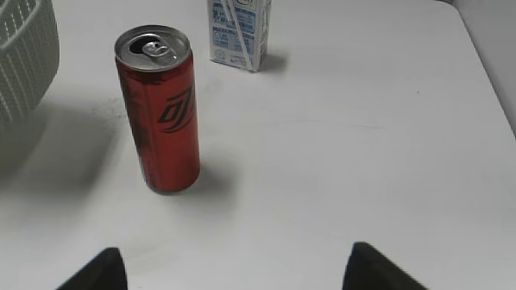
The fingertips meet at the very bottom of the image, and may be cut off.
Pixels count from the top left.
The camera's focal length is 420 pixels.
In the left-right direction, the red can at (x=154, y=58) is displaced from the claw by 0.052 m to the left.
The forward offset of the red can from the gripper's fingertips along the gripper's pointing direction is 0.200 m.
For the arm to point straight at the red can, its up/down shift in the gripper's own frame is 0.037 m up.
